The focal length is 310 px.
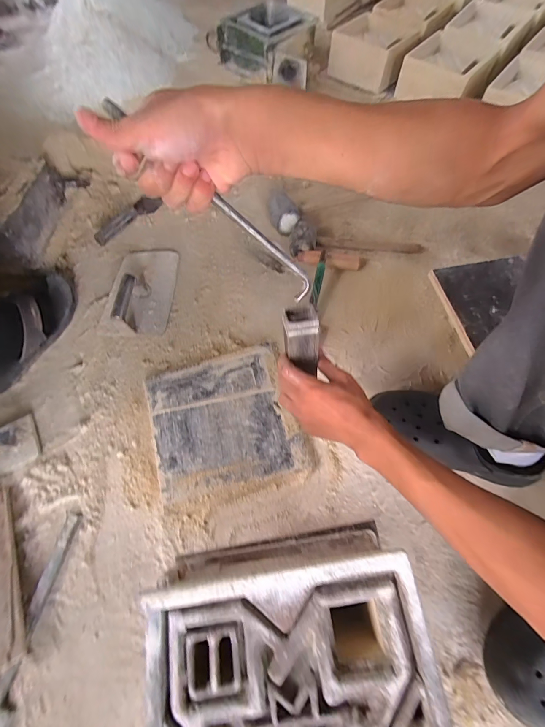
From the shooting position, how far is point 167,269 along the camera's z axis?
70.7 centimetres

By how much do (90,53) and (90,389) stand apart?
1.10m

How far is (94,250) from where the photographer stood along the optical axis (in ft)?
2.44

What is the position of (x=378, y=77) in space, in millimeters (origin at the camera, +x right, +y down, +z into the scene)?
(346, -937, 1004)

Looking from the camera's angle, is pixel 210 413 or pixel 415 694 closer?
pixel 415 694

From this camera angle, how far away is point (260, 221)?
2.441 ft

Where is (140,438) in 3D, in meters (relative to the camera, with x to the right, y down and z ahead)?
(-0.241, 0.136, 0.558)

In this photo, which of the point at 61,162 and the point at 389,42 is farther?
the point at 389,42

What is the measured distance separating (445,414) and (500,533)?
0.546ft

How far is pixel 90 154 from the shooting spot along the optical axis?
0.80 metres

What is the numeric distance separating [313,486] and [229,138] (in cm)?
48.0

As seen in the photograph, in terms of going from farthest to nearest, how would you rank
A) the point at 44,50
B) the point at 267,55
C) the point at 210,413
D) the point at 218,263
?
1. the point at 44,50
2. the point at 267,55
3. the point at 218,263
4. the point at 210,413

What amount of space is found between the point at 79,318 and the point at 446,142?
2.285 feet

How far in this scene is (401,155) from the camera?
0.877 feet

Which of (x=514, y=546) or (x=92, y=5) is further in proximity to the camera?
(x=92, y=5)

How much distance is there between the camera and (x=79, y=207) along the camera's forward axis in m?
0.77

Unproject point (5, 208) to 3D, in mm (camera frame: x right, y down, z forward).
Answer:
(-548, -318, 629)

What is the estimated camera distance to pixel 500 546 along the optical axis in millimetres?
246

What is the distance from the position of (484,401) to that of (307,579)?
25.9cm

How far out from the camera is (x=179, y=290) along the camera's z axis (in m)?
0.68

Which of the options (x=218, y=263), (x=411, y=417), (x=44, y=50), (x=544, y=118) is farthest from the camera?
(x=44, y=50)

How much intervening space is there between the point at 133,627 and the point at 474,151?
2.333 feet

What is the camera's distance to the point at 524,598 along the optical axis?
22.9 centimetres
